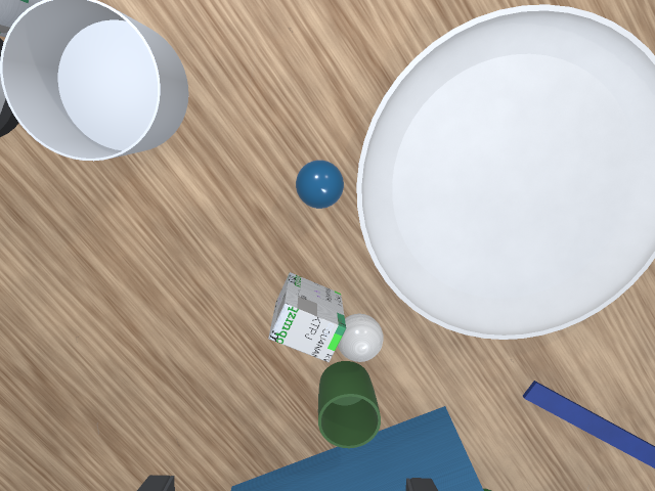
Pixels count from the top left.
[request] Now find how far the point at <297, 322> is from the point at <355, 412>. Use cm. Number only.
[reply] 14.6
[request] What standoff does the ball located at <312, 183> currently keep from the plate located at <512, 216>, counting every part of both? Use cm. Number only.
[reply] 1.1
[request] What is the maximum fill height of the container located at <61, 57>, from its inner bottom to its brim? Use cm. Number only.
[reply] 6.9
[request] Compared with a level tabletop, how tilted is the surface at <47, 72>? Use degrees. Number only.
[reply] 90
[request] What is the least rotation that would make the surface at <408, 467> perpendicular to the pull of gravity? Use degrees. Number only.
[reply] 90
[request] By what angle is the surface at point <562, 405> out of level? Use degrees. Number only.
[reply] 1
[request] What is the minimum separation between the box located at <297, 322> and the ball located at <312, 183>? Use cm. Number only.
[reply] 6.7
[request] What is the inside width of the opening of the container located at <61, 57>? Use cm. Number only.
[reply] 10.0
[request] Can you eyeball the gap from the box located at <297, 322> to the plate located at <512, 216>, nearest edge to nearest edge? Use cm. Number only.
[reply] 4.2
